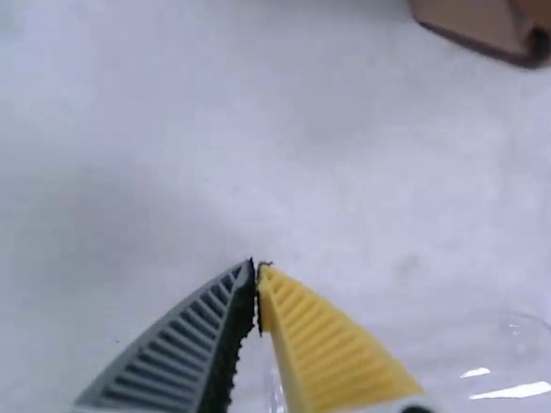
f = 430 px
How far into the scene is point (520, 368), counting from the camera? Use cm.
16.5cm
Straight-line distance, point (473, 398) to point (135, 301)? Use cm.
13.7cm
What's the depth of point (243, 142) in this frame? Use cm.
11.4cm
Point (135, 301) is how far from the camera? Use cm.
13.5cm
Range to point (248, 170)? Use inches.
4.6in
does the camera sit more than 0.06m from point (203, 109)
yes
